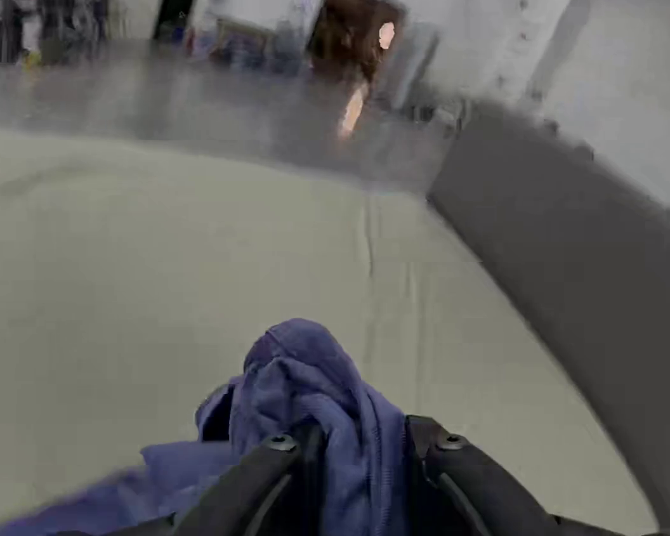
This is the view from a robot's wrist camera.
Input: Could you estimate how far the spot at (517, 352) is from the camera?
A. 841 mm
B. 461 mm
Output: A.
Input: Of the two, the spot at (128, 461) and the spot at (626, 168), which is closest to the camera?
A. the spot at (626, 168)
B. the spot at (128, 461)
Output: B.
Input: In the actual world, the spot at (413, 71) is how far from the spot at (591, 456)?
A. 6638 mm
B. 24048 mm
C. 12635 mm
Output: A.
